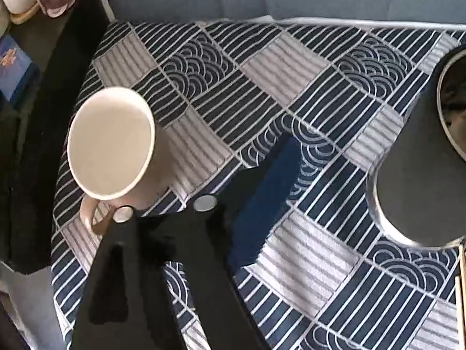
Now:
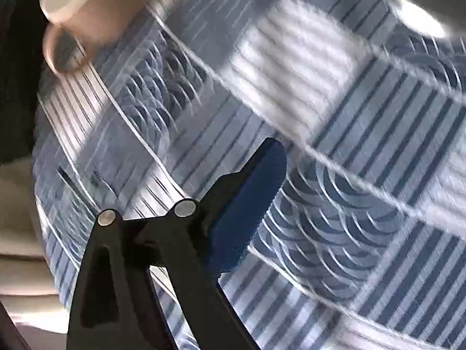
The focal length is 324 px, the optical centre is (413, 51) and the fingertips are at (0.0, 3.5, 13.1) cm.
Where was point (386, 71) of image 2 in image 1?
[372, 271]
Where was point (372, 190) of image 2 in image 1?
[363, 349]
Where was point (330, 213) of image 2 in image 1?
out of view
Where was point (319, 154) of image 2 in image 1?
[326, 326]
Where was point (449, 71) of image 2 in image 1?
[418, 274]
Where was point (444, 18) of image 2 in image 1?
[416, 239]
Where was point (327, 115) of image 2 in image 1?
[330, 300]
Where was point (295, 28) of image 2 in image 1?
[304, 238]
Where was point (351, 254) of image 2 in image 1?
out of view
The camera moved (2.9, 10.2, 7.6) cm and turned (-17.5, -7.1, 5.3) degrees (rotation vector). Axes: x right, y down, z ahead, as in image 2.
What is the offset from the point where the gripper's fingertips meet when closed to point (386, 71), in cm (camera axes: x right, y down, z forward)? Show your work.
Same point in image 1: (372, 271)
Lens distortion: too large to triangulate
Depth ≈ 20.1 cm
Right of the camera = (x − centre x) × depth ÷ focal length = (386 − 413) × 20.1 ÷ 324 = -1.7 cm
Down from the camera = (y − centre y) × depth ÷ focal length = (71 − 51) × 20.1 ÷ 324 = 1.2 cm
From the fingertips = (right, down, depth) − fingertips = (-1.7, 1.2, 20.1) − (0.0, 3.5, 13.1) = (-1.7, -2.3, 7.0) cm
Is that point where the fingertips would close? no
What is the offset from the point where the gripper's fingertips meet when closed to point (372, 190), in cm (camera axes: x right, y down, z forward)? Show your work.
Same point in image 1: (363, 349)
Lens distortion: too large to triangulate
Depth ≈ 16.9 cm
Right of the camera ≈ -2.3 cm
Down from the camera ≈ 7.8 cm
From the fingertips = (right, down, depth) − fingertips = (-2.3, 7.8, 16.9) − (0.0, 3.5, 13.1) = (-2.3, 4.3, 3.8) cm
Is that point where the fingertips would close? no
